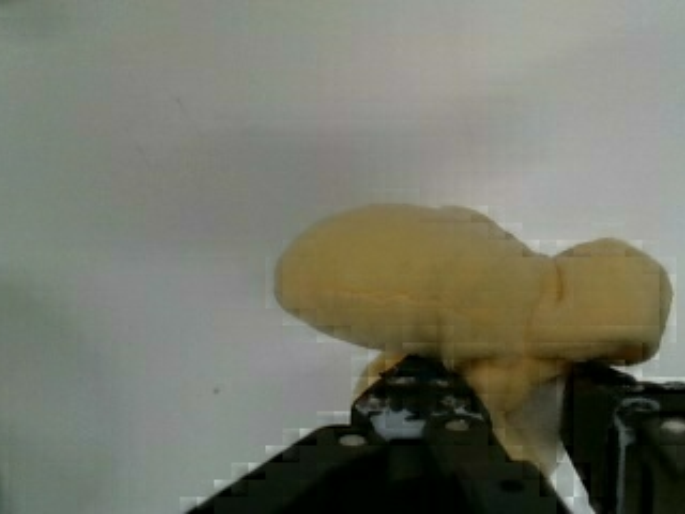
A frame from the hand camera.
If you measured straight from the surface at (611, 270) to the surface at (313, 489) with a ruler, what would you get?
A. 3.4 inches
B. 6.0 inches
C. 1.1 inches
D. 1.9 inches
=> A
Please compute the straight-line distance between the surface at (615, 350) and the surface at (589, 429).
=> 0.7 inches
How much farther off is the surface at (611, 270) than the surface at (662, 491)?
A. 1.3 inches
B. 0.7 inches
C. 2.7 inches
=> A
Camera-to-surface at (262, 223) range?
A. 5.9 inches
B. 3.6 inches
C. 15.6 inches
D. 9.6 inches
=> D
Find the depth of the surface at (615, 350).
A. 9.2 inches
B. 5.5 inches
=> B
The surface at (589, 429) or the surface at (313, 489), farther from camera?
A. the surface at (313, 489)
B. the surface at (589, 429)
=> B
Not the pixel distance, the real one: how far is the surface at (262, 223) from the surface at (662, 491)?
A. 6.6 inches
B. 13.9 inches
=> A
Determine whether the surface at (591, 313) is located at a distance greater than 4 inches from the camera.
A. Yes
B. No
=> A
